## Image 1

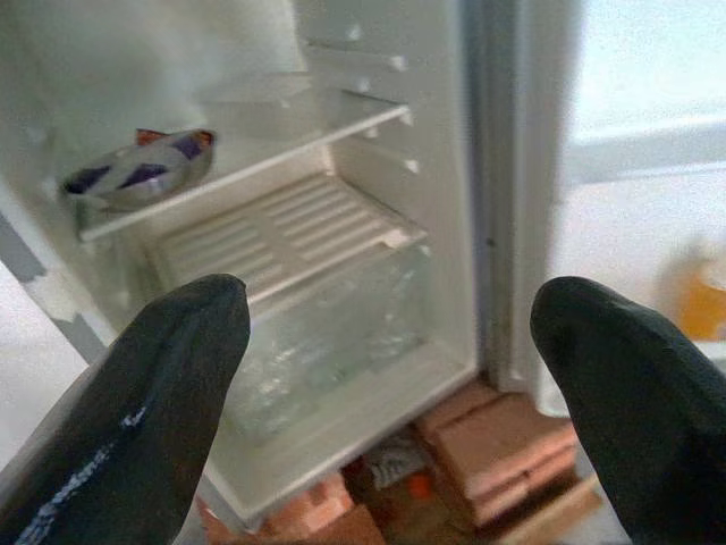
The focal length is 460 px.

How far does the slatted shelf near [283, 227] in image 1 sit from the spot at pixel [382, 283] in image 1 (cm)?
16.2 centimetres
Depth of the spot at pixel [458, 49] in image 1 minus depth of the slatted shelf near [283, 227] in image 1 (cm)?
-22.3 centimetres
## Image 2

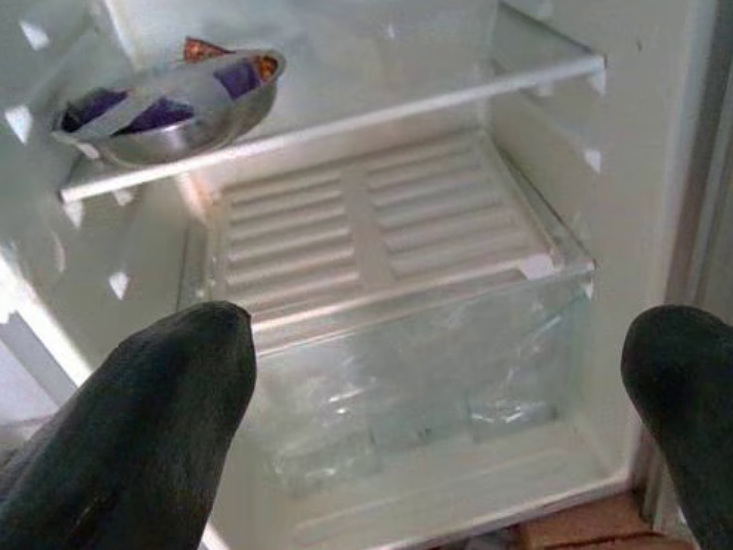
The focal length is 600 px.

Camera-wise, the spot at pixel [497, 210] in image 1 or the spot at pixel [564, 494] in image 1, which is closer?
the spot at pixel [497, 210] in image 1
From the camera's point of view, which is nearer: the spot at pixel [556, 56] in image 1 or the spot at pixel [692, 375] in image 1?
the spot at pixel [692, 375] in image 1
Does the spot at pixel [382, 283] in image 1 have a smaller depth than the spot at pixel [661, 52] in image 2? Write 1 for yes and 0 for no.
0
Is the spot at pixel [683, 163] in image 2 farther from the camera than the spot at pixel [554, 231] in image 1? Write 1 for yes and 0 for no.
0
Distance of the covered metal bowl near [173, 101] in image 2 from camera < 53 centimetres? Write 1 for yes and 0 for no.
1
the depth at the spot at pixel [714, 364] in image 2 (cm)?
7.4 centimetres
